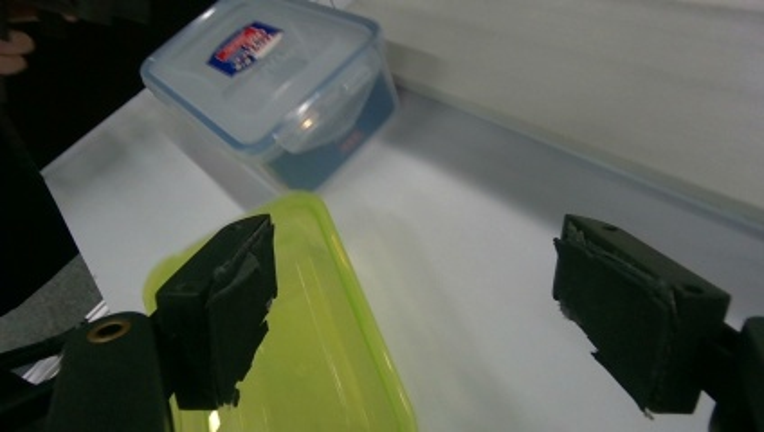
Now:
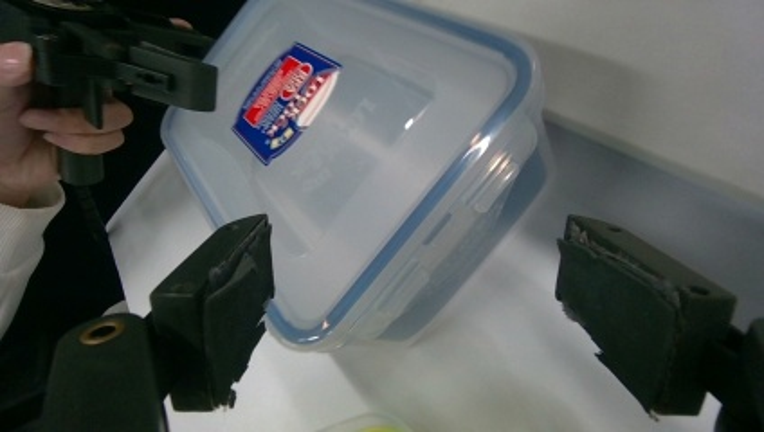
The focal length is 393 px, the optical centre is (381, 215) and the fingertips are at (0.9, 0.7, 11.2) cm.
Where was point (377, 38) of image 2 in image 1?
[304, 19]
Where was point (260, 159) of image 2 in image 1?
[227, 75]
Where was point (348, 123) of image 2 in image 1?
[285, 56]
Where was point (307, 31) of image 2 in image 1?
[262, 16]
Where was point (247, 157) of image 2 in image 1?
[217, 76]
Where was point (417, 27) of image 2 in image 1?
[326, 15]
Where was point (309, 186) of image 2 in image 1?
[260, 83]
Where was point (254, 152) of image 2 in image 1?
[223, 72]
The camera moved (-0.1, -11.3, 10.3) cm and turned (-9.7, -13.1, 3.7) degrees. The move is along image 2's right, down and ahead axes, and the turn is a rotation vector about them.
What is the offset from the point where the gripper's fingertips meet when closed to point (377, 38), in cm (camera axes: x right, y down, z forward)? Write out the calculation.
Match in image 1: (304, 19)
Lens distortion: small
Corrected for the turn = (304, 19) rotated by (9.7, 13.1, -3.7) degrees = (376, -64)
Shift in y = -64 - 38 = -102 px
Pixels from centre = -64 - 215 = -279 px
Depth = (focal length × move down - pixels from centre × move ahead) / shift = (393 × (-11.3) - (-279) × 10.3) / (-102) = (-4440.9 - (-2873.7)) / (-102) = -1567.2 / (-102) = 15.4 cm
Right of the camera = (x - centre x) × depth / focal length = (377 - 381) × 15.4 / 393 = -0.2 cm
Down from the camera = (y - centre y) × depth / focal length = (38 - 215) × 15.4 / 393 = -6.9 cm
Offset = (right, down, depth) - fingertips = (-0.2, -6.9, 15.4) - (0.9, 0.7, 11.2) = (-1.1, -7.6, 4.2) cm
Is that point where the fingertips would close? no
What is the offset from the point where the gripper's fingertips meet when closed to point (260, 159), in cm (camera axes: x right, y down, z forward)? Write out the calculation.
Match in image 1: (227, 75)
Lens distortion: small
Corrected for the turn = (227, 75) rotated by (9.7, 13.1, -3.7) degrees = (306, 14)
Shift in y = 14 - 159 = -145 px
Pixels from centre = 14 - 215 = -201 px
Depth = (focal length × move down - pixels from centre × move ahead) / shift = (393 × (-11.3) - (-201) × 10.3) / (-145) = (-4440.9 - (-2070.3)) / (-145) = -2370.6 / (-145) = 16.3 cm
Right of the camera = (x - centre x) × depth / focal length = (260 - 381) × 16.3 / 393 = -5.0 cm
Down from the camera = (y - centre y) × depth / focal length = (159 - 215) × 16.3 / 393 = -2.3 cm
Offset = (right, down, depth) - fingertips = (-5.0, -2.3, 16.3) - (0.9, 0.7, 11.2) = (-5.9, -3.0, 5.1) cm
Is that point where the fingertips would close? no
